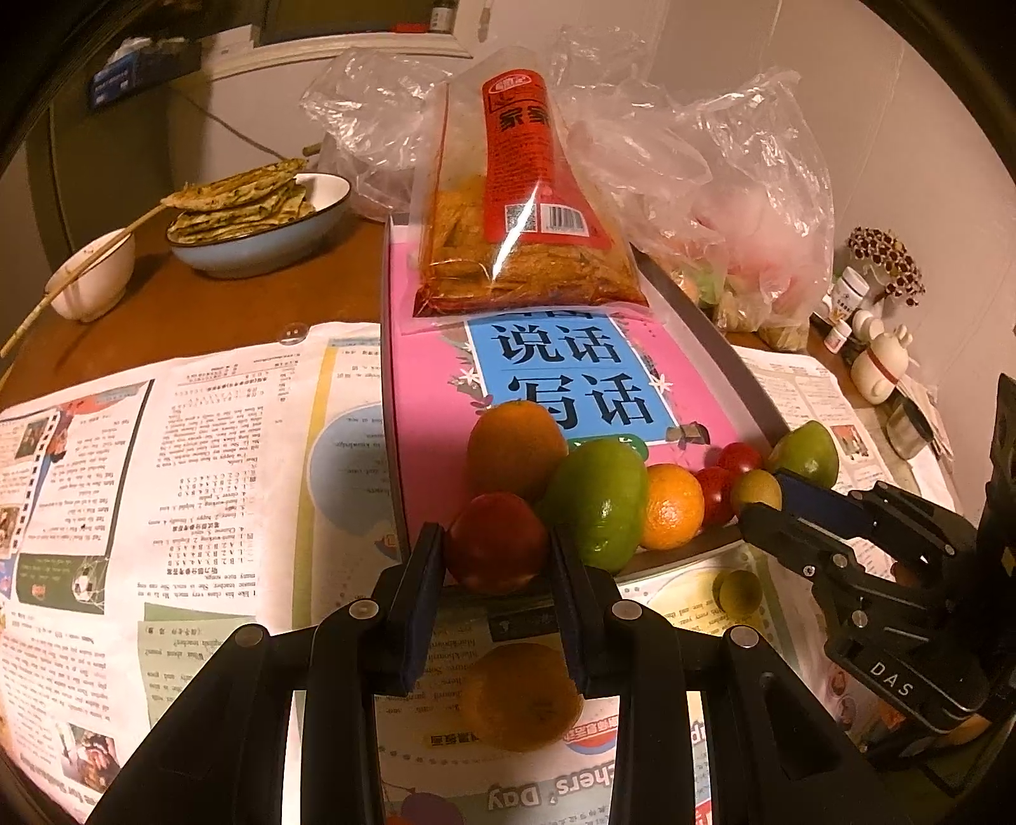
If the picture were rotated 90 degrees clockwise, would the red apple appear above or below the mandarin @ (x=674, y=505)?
Above.

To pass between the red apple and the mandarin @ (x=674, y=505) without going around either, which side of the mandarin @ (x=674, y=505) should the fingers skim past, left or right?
Left.

